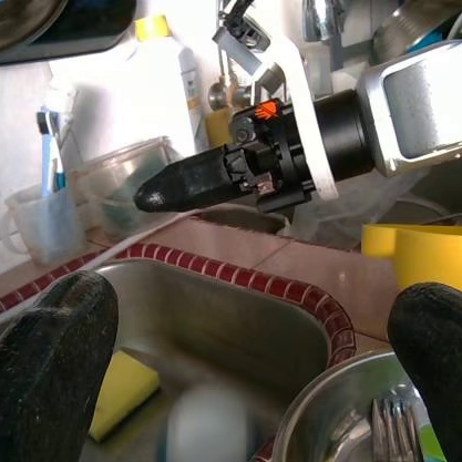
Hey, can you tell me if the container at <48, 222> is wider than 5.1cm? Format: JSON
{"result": true}
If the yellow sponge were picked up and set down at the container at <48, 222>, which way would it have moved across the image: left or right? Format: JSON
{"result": "left"}
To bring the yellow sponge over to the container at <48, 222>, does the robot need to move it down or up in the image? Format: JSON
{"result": "up"}
